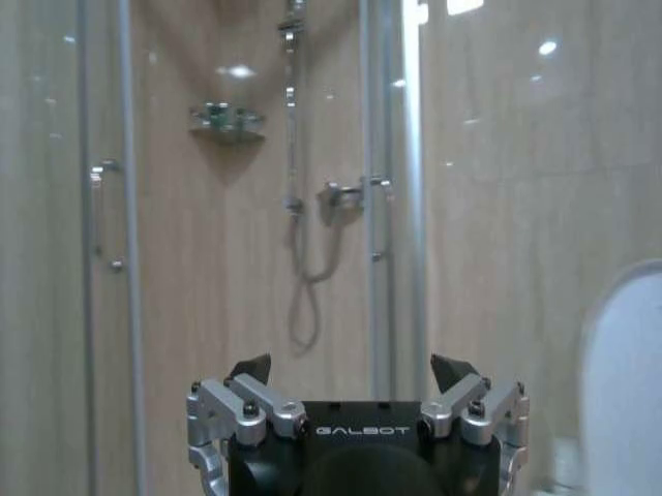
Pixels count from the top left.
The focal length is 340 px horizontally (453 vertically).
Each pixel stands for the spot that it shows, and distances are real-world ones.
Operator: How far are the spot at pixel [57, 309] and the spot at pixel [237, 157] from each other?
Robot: about 81.8cm
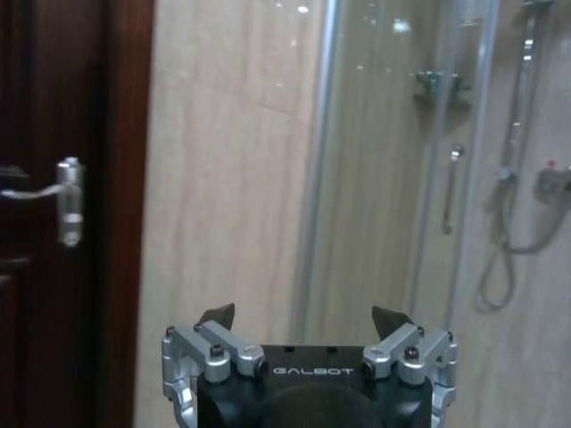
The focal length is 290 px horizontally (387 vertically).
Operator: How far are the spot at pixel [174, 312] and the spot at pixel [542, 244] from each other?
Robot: about 134.5cm
